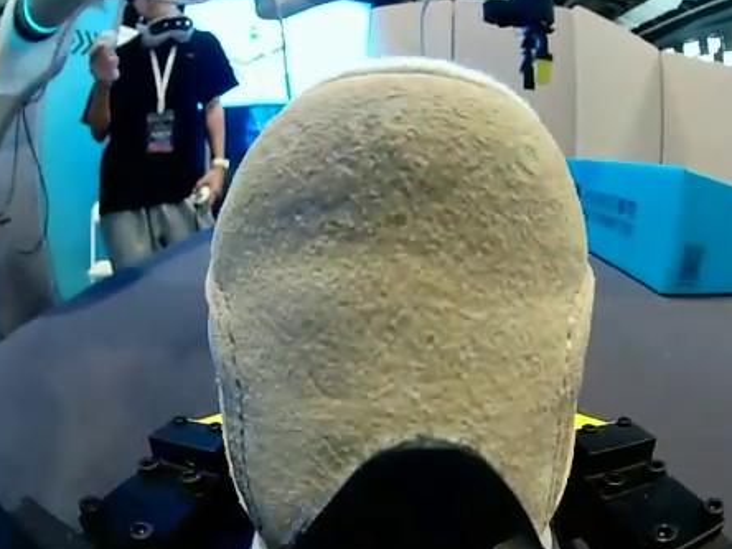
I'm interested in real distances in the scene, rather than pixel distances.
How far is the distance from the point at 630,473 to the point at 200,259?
448 mm

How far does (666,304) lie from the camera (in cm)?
25.2

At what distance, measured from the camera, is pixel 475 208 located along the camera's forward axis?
0.178 ft

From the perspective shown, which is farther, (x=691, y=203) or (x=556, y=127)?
(x=556, y=127)

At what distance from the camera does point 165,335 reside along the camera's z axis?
22.0 cm

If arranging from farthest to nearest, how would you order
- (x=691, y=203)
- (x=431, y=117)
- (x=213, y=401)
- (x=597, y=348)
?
(x=691, y=203) > (x=597, y=348) > (x=213, y=401) > (x=431, y=117)

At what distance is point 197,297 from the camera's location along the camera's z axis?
29.0cm

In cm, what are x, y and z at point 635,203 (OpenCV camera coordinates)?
(32.2, -8.8, 32.0)

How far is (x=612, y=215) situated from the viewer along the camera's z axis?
0.375 metres

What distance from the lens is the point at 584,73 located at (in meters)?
1.308

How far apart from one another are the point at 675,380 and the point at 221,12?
205.6cm

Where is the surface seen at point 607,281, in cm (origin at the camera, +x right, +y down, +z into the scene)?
(27.2, 0.7, 32.4)

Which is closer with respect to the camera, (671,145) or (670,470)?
(670,470)

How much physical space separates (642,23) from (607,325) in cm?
582.1

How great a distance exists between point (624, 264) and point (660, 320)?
0.151m

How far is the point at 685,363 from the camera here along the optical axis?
0.520ft

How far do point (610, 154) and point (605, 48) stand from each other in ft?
2.062

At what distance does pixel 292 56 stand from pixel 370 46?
44.9cm

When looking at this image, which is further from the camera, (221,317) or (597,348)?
(597,348)

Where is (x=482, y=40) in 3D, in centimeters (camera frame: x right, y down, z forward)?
(58.6, -126.5, 147.8)

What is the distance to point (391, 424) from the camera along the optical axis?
0.054m

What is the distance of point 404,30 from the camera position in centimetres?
161.2

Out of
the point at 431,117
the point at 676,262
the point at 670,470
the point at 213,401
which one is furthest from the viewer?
the point at 676,262
